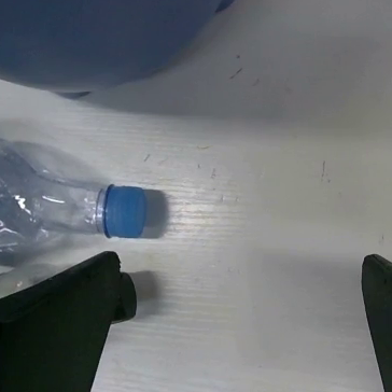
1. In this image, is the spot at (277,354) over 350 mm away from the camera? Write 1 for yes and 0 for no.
0
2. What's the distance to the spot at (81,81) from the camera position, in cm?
around 25.3 cm
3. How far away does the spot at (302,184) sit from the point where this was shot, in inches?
around 10.3 in
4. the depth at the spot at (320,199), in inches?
around 10.1 in
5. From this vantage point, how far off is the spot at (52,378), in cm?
around 10.6 cm
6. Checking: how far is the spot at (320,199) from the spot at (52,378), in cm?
around 19.3 cm
